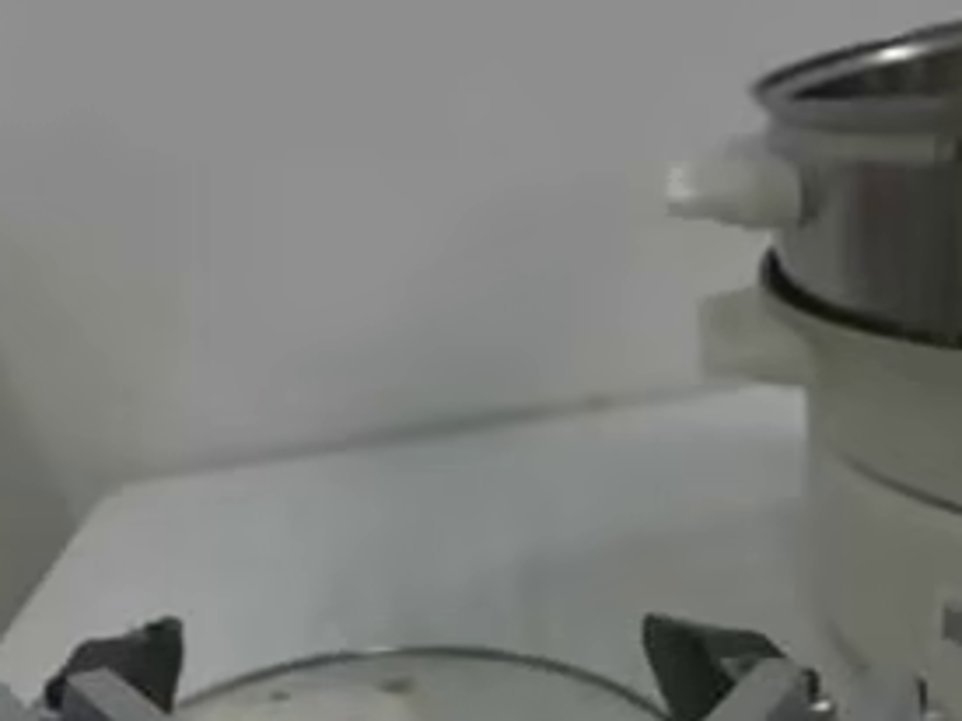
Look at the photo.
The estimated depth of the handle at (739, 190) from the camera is 40.3 cm.
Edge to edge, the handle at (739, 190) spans 4.6 cm.
